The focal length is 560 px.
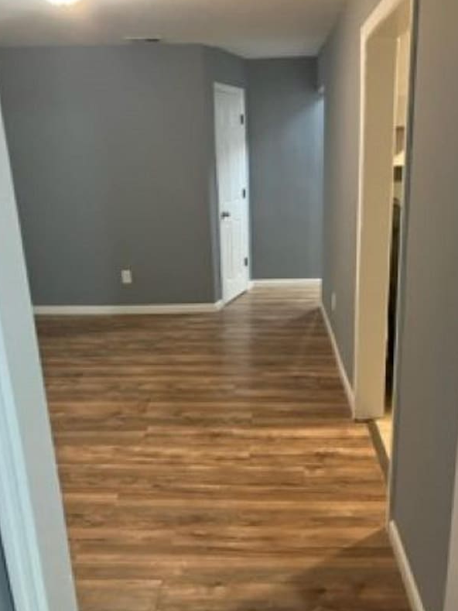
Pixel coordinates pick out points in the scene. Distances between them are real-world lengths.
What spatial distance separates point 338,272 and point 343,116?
102 cm

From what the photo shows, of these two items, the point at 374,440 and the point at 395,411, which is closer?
the point at 395,411

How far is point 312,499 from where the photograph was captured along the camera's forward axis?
2425 mm

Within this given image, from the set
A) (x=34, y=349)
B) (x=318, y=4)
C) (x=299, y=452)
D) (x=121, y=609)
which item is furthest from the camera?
(x=318, y=4)

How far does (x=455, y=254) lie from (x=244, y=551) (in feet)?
4.63

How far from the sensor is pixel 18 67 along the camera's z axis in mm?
4692

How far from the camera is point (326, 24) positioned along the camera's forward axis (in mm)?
3877

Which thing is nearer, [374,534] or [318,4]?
[374,534]

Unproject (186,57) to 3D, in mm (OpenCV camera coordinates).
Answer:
(-355, -2050, 4636)

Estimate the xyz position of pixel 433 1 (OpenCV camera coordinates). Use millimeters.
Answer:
(550, -815, 1504)

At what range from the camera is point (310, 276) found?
6.05 metres

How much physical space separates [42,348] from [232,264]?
2.03m

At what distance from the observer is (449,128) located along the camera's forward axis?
139 cm

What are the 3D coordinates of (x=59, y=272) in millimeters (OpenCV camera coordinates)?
(-1577, -302, 5189)

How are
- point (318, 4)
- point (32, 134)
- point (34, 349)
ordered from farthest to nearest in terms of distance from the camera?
point (32, 134) → point (318, 4) → point (34, 349)

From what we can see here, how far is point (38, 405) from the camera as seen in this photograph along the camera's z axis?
99cm

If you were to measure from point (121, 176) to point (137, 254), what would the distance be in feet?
2.31

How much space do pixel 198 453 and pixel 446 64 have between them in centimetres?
208

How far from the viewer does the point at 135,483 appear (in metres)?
2.59

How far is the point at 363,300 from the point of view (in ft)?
9.61

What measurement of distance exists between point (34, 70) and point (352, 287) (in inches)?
132

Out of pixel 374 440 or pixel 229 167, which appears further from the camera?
pixel 229 167

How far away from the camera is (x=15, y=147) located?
16.1 feet
